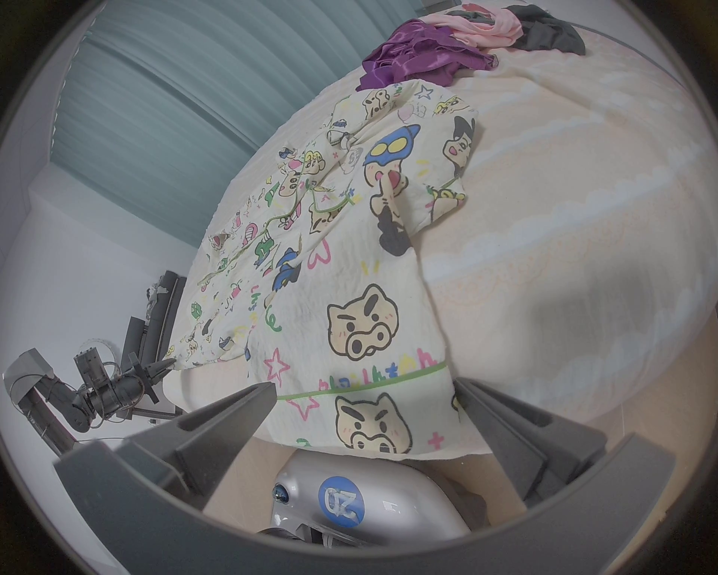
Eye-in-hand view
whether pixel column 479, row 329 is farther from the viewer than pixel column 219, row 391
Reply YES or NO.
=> NO.
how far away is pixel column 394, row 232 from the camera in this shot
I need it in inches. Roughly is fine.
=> 4 inches.
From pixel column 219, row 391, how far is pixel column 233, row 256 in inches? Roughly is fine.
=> 9 inches.
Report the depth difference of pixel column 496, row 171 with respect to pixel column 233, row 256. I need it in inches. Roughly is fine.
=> -8 inches.
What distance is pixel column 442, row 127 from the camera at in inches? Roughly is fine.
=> 4 inches.
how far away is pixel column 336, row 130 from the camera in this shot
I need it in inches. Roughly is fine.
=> 8 inches.
